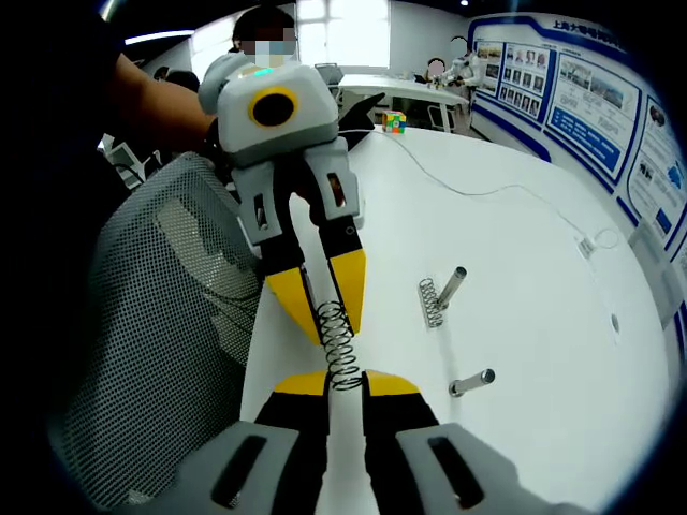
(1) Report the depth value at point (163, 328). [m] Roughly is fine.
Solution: The depth is 0.14 meters.
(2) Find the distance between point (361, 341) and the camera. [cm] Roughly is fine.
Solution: It's roughly 20 centimeters from the lens.
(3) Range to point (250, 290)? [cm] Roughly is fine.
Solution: Approximately 26 centimeters.
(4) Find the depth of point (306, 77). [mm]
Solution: 86 millimeters, roughly.
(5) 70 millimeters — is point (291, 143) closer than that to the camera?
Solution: no
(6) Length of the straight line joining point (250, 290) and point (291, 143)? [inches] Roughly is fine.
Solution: The distance is about 7 inches.
